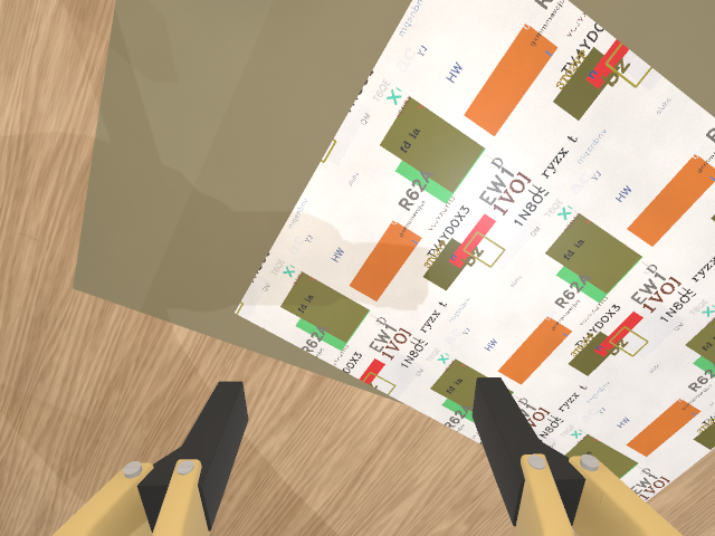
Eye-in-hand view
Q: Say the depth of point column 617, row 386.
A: Approximately 0.24 meters
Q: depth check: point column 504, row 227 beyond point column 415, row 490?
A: No
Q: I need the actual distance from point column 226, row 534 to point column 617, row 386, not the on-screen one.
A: Approximately 0.29 meters
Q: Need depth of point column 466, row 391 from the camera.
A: Approximately 0.24 meters
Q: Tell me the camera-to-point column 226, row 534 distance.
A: Approximately 0.30 meters
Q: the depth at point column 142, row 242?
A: Approximately 0.21 meters
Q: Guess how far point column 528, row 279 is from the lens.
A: Approximately 0.21 meters
